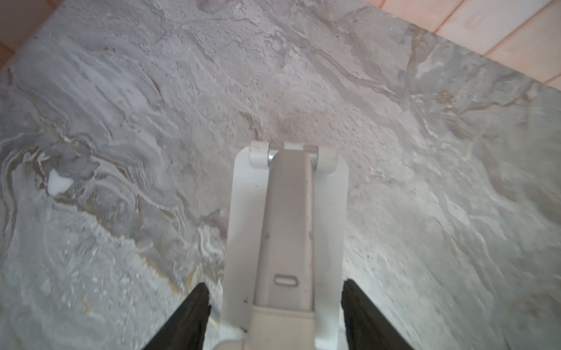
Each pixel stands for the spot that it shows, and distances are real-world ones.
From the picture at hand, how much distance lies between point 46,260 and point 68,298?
0.034 meters

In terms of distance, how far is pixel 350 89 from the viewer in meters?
0.203

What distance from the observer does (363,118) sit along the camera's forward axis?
7.77 inches

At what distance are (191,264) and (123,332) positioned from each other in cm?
6.5

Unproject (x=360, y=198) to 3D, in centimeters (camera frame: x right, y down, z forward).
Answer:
(7.9, 1.5, 18.1)

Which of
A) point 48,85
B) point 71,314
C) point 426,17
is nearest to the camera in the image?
point 71,314

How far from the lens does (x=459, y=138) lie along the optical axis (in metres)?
0.200

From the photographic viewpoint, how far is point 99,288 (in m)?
0.153

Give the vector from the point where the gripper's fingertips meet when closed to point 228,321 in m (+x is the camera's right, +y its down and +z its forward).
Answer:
(-0.024, 0.020, 0.012)

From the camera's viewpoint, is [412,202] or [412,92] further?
[412,92]

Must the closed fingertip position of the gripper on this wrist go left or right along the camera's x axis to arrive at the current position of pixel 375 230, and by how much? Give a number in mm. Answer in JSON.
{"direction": "right", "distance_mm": 91}

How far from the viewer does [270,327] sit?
6.4 cm

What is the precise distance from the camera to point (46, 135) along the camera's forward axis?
174mm

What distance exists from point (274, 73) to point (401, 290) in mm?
222

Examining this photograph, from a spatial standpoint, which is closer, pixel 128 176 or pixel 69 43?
pixel 128 176

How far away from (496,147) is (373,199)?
14.6 cm

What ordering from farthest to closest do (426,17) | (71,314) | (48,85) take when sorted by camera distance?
(426,17)
(48,85)
(71,314)

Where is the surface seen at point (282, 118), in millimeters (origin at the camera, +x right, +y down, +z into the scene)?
(8, -56, 192)

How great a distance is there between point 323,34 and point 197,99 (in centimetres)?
15.0

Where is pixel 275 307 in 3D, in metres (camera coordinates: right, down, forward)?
(0.000, 0.041, 0.068)

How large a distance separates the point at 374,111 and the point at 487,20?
0.519ft

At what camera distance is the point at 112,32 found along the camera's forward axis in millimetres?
198

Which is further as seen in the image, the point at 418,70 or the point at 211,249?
the point at 418,70

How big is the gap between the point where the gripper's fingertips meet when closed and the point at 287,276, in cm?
2.8

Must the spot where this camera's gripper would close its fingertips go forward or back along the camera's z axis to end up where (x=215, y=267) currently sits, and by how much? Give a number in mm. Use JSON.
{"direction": "forward", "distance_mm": 67}

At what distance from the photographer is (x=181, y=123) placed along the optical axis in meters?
0.184

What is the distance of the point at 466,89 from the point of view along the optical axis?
0.213 meters
